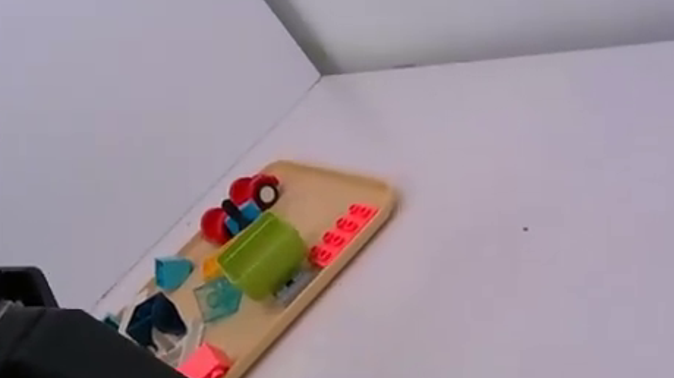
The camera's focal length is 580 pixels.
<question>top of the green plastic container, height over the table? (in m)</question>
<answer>Roughly 0.044m.</answer>
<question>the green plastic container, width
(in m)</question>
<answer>Roughly 0.062m.</answer>
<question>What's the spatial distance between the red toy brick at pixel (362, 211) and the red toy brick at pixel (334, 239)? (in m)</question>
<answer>Roughly 0.033m.</answer>
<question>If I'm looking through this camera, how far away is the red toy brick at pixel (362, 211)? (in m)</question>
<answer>Roughly 0.463m.</answer>
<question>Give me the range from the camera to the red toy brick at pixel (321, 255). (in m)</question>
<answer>Roughly 0.452m.</answer>
